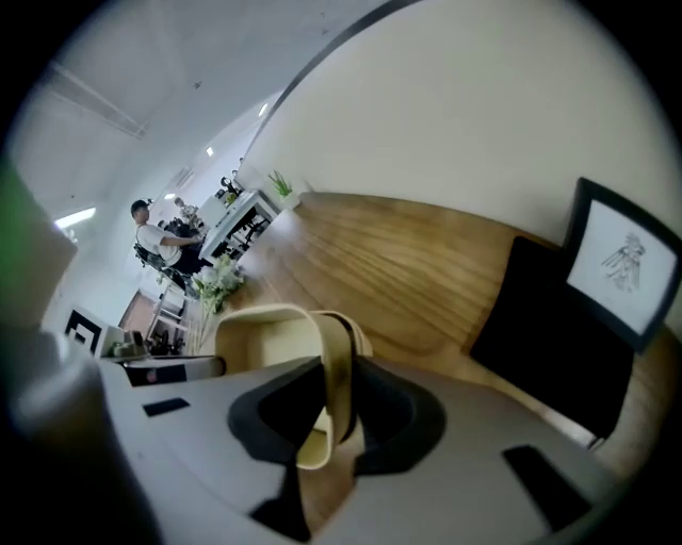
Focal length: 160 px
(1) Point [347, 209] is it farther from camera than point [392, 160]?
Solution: Yes
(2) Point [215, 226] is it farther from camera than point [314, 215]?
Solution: Yes
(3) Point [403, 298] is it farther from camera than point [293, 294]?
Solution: No
